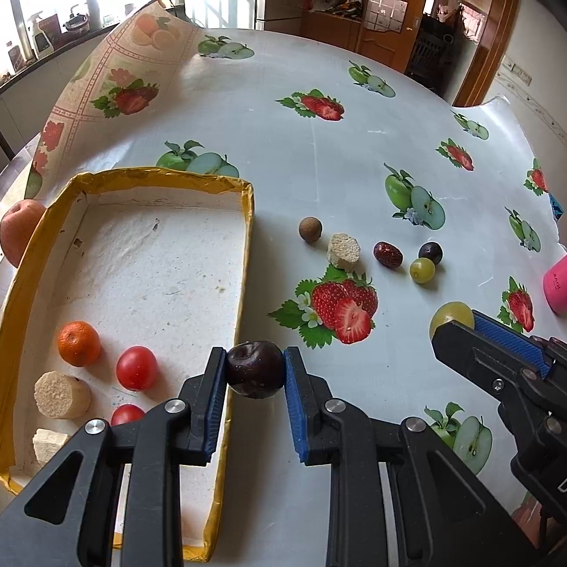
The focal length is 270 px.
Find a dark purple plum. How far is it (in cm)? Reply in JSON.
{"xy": [254, 370], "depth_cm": 11.0}
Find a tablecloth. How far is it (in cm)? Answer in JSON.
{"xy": [311, 165], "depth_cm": 26.4}
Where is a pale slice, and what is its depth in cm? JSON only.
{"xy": [343, 257], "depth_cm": 21.8}
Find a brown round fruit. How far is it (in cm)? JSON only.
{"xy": [309, 229], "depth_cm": 22.6}
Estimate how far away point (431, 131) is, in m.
0.320
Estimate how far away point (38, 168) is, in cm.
23.4
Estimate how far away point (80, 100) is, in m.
0.238
